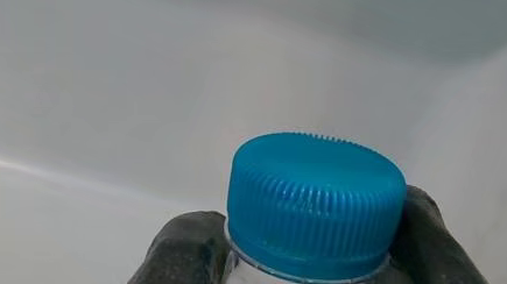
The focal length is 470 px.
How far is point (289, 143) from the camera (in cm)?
8.5
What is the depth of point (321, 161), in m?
0.078
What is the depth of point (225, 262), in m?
0.078
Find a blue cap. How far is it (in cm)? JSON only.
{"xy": [316, 206], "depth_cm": 6.8}
